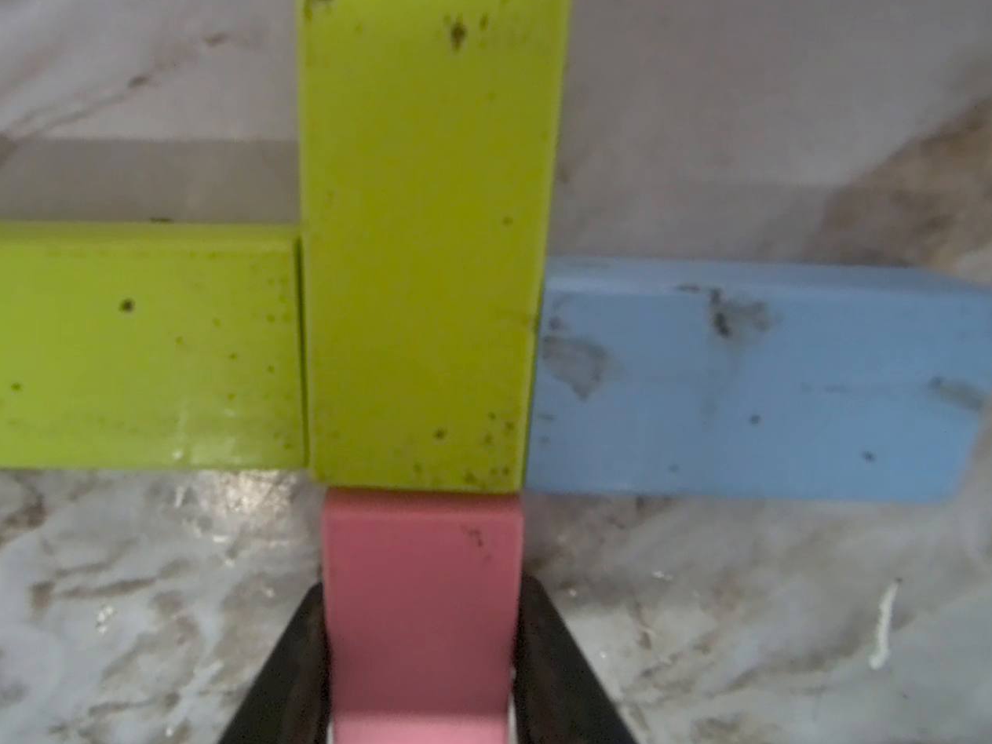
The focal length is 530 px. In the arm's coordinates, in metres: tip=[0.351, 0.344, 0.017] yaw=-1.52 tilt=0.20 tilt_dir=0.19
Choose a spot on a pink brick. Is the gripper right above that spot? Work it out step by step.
Pink brick: pixel (423, 600)
Spot straight below the gripper: (430, 610)
Offset right in the picture ≈ -0.001 m
Offset up in the picture ≈ 0.017 m
Picture right, in the arm's axes = (cos(yaw), sin(yaw)) = (cos(-1.52), sin(-1.52)) = (0.051, -0.999)
Picture up, in the arm's axes = (-sin(yaw), cos(yaw)) = (0.999, 0.051)
Move = offset right · picture right + offset up · picture up = -0.001 · (0.051, -0.999) + 0.017 · (0.999, 0.051) = (0.017, 0.002) m
Goal = tip + move = (0.351, 0.344) + (0.017, 0.002) = (0.368, 0.346) m
Length of the move = √(0.017² + 0.002²) = 0.017 m
Lined up (within 0.02 m)? 0.017 < 0.02, so yes
